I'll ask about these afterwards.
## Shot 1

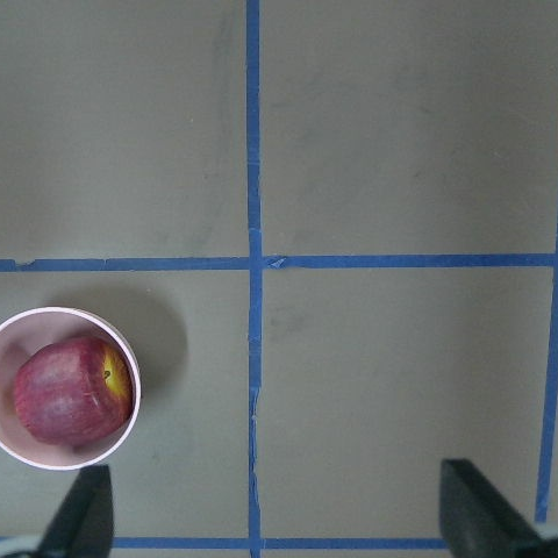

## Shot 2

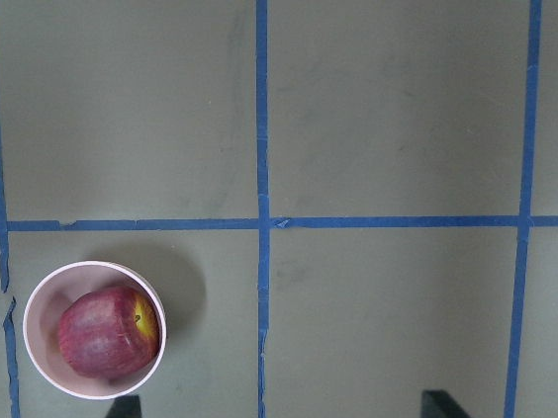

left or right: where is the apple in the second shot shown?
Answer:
Left
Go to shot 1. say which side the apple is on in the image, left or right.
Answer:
Left
